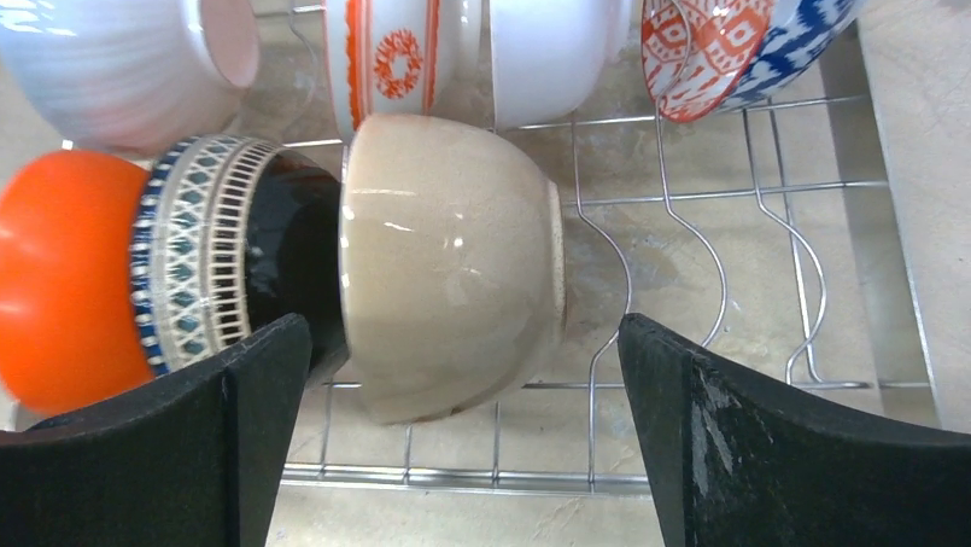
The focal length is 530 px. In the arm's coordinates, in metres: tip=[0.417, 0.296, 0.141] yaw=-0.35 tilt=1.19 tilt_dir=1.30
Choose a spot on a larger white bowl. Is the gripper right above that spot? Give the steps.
Larger white bowl: pixel (560, 11)
Spot straight below the gripper: (467, 327)
Error right in the image ~ 0.033 m
Error up in the image ~ 0.114 m
Image right, in the arm's axes = (cos(yaw), sin(yaw)) = (cos(-0.35), sin(-0.35)) = (0.939, -0.343)
Image up, in the arm's axes = (-sin(yaw), cos(yaw)) = (0.343, 0.939)
Move = error right * image right + error up * image up = 0.033 * (0.939, -0.343) + 0.114 * (0.343, 0.939) = (0.070, 0.096) m
New position = tip + move = (0.417, 0.296) + (0.070, 0.096) = (0.487, 0.392) m
Length of the move = sqrt(0.070**2 + 0.096**2) = 0.119 m
Lined up (within 0.02 m)? 0.119 >= 0.02, so no
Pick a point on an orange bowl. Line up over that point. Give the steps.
Orange bowl: pixel (56, 327)
Spot straight below the gripper: (467, 327)
Error right in the image ~ -0.137 m
Error up in the image ~ 0.003 m
Image right, in the arm's axes = (cos(yaw), sin(yaw)) = (cos(-0.35), sin(-0.35)) = (0.939, -0.343)
Image up, in the arm's axes = (-sin(yaw), cos(yaw)) = (0.343, 0.939)
Move = error right * image right + error up * image up = -0.137 * (0.939, -0.343) + 0.003 * (0.343, 0.939) = (-0.128, 0.050) m
New position = tip + move = (0.417, 0.296) + (-0.128, 0.050) = (0.289, 0.346) m
Length of the move = sqrt((-0.128)**2 + 0.050**2) = 0.137 m
Lined up to begin with (within 0.02 m)? 0.137 >= 0.02, so no
